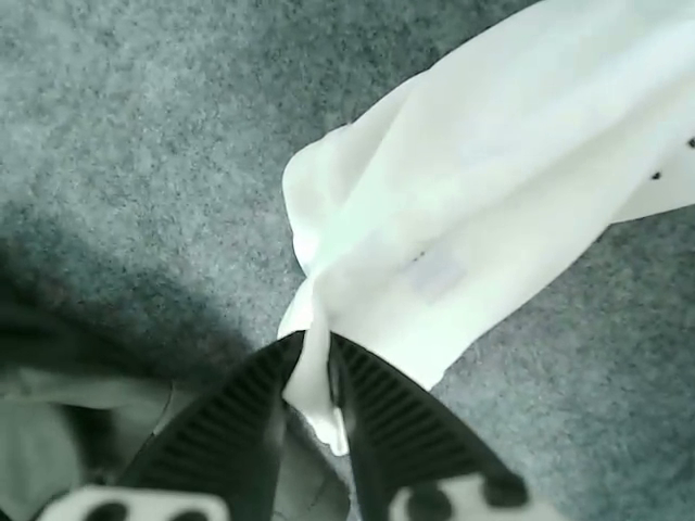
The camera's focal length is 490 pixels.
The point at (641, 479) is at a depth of 20cm.
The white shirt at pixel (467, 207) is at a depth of 16cm.
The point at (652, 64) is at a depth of 14cm.
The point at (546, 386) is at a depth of 19cm.
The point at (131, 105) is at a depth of 17cm.
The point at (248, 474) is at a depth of 9cm.
